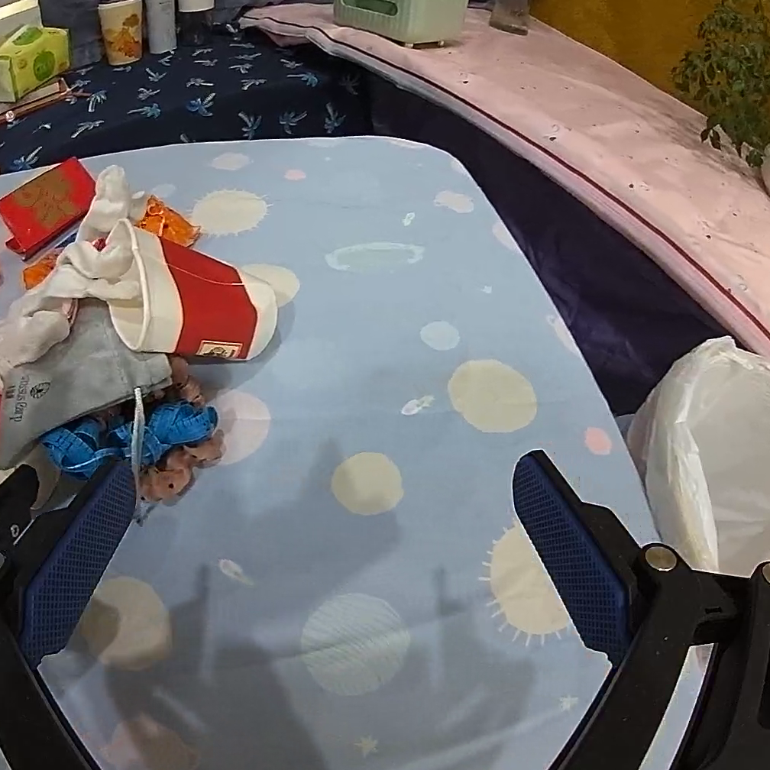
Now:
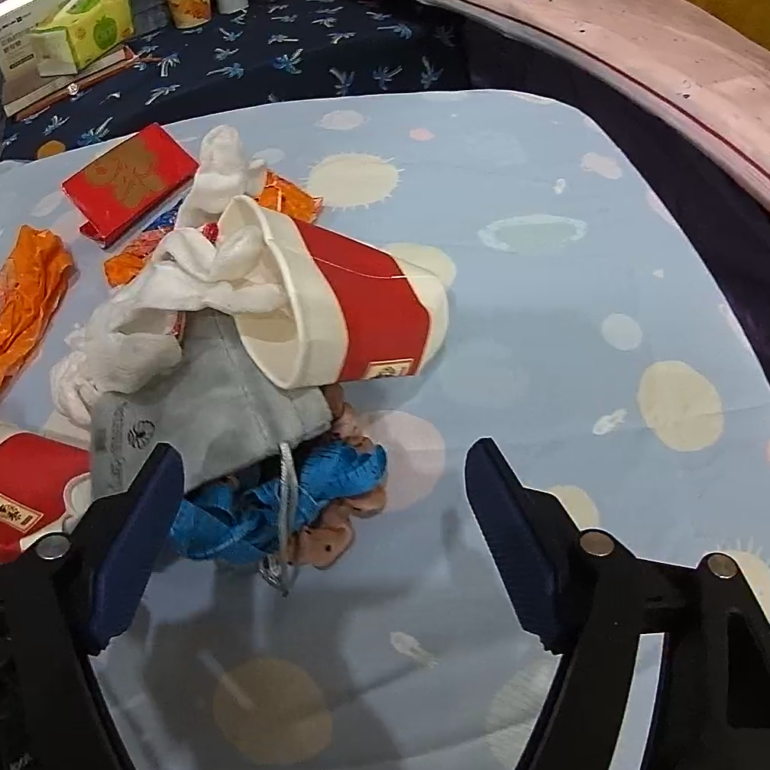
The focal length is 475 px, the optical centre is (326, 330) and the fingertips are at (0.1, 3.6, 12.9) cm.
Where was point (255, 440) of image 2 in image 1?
[117, 385]
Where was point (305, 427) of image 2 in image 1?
[152, 379]
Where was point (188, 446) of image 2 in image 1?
[70, 390]
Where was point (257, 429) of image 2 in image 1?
[119, 378]
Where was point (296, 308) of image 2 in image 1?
[145, 294]
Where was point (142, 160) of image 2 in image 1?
[60, 188]
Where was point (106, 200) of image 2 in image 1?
[29, 220]
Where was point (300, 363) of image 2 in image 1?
[144, 332]
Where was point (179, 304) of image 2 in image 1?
[71, 293]
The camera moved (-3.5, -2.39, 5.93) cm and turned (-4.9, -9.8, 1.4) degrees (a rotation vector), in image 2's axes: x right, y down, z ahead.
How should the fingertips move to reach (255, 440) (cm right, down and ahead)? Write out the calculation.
In image 1: (117, 385)
Lens distortion: significant, but it mostly cancels in the depth
Corrected for the turn = (117, 385) rotated by (4.9, 9.8, -1.4) degrees = (210, 346)
Shift in y = 346 - 440 = -94 px
Pixels from centre = 346 - 330 = 16 px
Depth = (focal length * move down - pixels from centre * move ahead) / shift = (475 * (-2.39) - 16 * 5.93) / (-94) = (-1135.25 - 94.88) / (-94) = -1230.13 / (-94) = 13.1 cm
Right of the camera = (x - centre x) * depth / focal length = (255 - 326) * 13.1 / 475 = -2.0 cm
Down from the camera = (y - centre y) * depth / focal length = (440 - 330) * 13.1 / 475 = 3.0 cm
From the fingertips = (right, down, depth) - fingertips = (-2.0, 3.0, 13.1) - (0.1, 3.6, 12.9) = (-2.1, -0.6, 0.2) cm
If I closed now, would that point be between the fingertips? maybe
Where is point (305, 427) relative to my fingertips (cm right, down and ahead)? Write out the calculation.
In image 1: (152, 379)
Lens distortion: small
Corrected for the turn = (152, 379) rotated by (4.9, 9.8, -1.4) degrees = (241, 340)
Shift in y = 340 - 427 = -87 px
Pixels from centre = 340 - 330 = 10 px
Depth = (focal length * move down - pixels from centre * move ahead) / shift = (475 * (-2.39) - 10 * 5.93) / (-87) = (-1135.25 - 59.3) / (-87) = -1194.55 / (-87) = 13.7 cm
Right of the camera = (x - centre x) * depth / focal length = (305 - 326) * 13.7 / 475 = -0.6 cm
Down from the camera = (y - centre y) * depth / focal length = (427 - 330) * 13.7 / 475 = 2.8 cm
From the fingertips = (right, down, depth) - fingertips = (-0.6, 2.8, 13.7) - (0.1, 3.6, 12.9) = (-0.7, -0.8, 0.8) cm
If I closed now, would that point be between the fingertips? maybe
